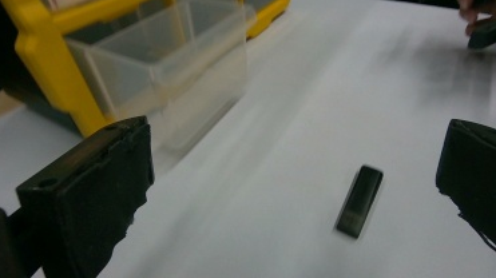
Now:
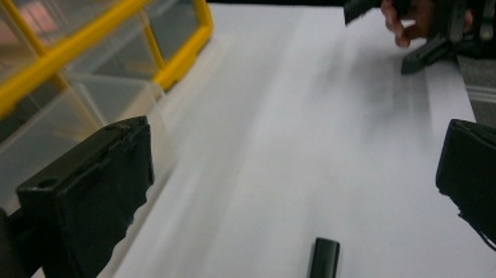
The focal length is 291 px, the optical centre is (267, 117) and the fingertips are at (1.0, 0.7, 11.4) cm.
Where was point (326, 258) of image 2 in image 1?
[368, 182]
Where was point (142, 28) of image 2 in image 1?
out of view
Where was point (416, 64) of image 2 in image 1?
[486, 36]
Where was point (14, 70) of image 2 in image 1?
out of view
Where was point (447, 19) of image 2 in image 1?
out of view
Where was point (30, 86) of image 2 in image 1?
out of view
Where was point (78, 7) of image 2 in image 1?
out of view
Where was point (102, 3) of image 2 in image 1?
out of view
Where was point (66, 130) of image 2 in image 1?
[154, 49]
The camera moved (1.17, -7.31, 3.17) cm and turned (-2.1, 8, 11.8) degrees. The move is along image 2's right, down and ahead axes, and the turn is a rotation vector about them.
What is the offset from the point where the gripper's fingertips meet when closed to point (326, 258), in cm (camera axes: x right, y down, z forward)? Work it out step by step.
In image 1: (368, 182)
Lens distortion: small
Corrected for the turn = (368, 182) rotated by (2.1, -8, -11.8) degrees = (334, 152)
Parallax in y = 152 - 258 = -106 px
Pixels from centre = 152 - 117 = 35 px
Depth = (focal length × move down - pixels from centre × move ahead) / parallax = (291 × (-7.31) - 35 × 3.17) / (-106) = (-2127.21 - 110.95) / (-106) = -2238.16 / (-106) = 21.1 cm
Right of the camera = (x - centre x) × depth / focal length = (326 - 267) × 21.1 / 291 = 4.3 cm
Down from the camera = (y - centre y) × depth / focal length = (258 - 117) × 21.1 / 291 = 10.2 cm
From the fingertips = (right, down, depth) - fingertips = (4.3, 10.2, 21.1) - (1.0, 0.7, 11.4) = (3.3, 9.5, 9.7) cm
Between the fingers? no
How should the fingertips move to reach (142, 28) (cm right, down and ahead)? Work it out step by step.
In image 1: out of view, so can't triangulate
Estimated depth ≈ 31.2 cm
Right of the camera = (x - centre x) × depth / focal length = (142 - 267) × 31.2 / 291 = -13.4 cm
Down from the camera = (y - centre y) × depth / focal length = (28 - 117) × 31.2 / 291 = -9.5 cm
From the fingertips = (right, down, depth) - fingertips = (-13.4, -9.5, 31.2) - (1.0, 0.7, 11.4) = (-14.4, -10.2, 19.8) cm
Between the fingers? no
